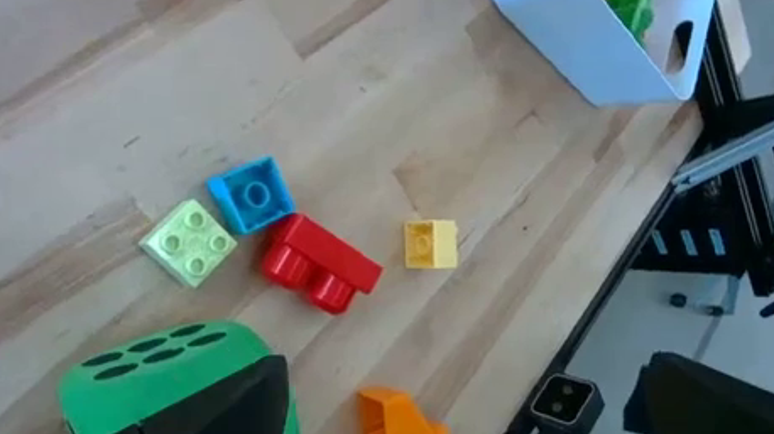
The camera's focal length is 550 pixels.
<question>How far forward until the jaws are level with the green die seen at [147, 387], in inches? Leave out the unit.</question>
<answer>3.4</answer>
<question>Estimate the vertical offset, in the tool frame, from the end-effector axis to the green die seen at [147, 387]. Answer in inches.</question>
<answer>down 2.2</answer>
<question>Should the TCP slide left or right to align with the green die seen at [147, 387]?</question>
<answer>left</answer>
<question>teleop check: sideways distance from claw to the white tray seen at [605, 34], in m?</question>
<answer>right 0.126</answer>
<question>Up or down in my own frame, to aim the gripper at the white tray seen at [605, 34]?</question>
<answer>up</answer>
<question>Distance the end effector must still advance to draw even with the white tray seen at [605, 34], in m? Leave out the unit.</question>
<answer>0.349</answer>
